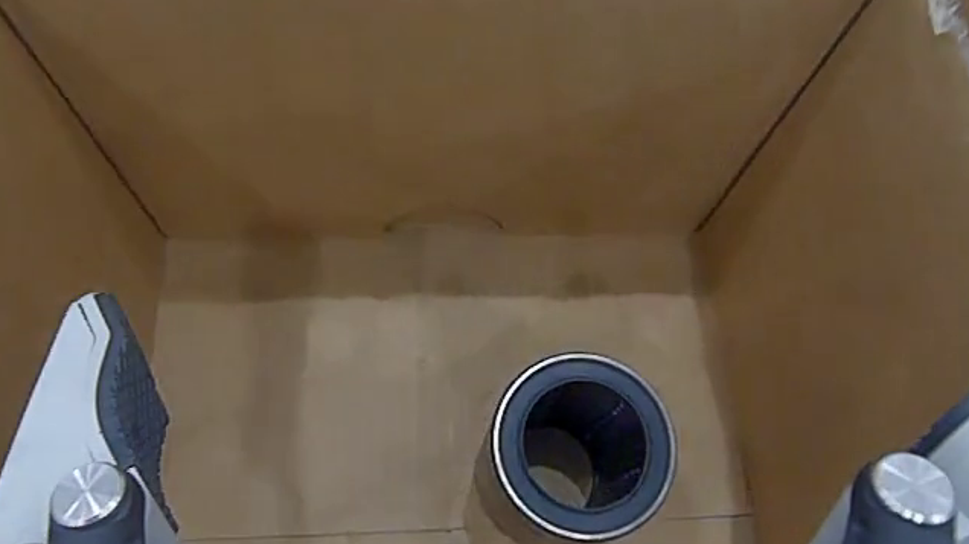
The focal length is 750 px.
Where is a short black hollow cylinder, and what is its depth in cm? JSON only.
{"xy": [579, 444], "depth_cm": 25.4}
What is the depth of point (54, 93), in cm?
21.9
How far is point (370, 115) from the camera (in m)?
0.242
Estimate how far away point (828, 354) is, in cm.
22.1
